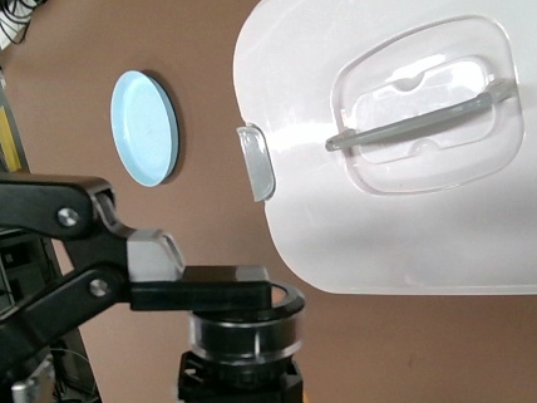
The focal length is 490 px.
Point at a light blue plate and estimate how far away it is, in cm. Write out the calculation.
Position in the image: (142, 111)
Endpoints: (132, 70), (157, 183)
Size in the image = √((157 - 132)² + (183 - 70)²) = 116 px
Actual size ≈ 18.4 cm
Distance from the camera = focal length × actual size / size in the image = 490 × 18.4 / 116 = 77.7 cm
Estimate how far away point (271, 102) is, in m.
0.387
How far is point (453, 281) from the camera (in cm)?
32.7
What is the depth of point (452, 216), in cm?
31.3
